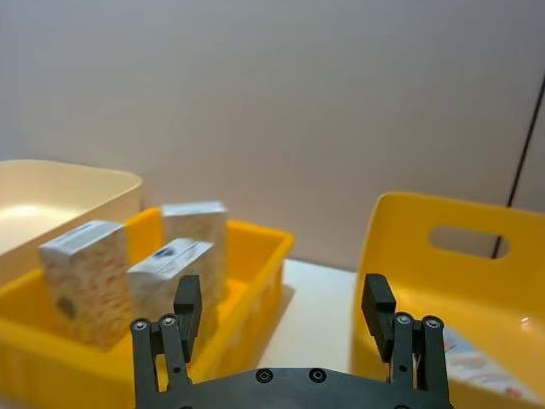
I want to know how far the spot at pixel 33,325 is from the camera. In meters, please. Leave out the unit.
0.305
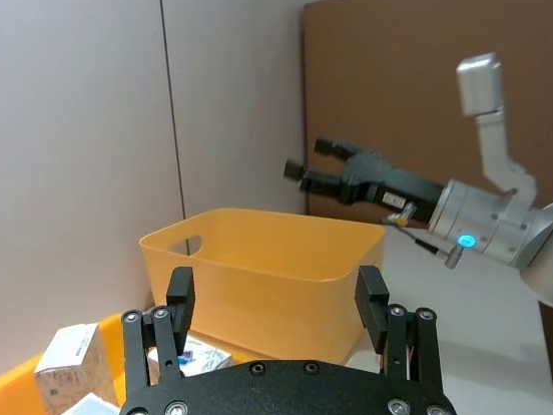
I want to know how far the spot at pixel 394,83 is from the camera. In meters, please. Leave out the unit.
0.830
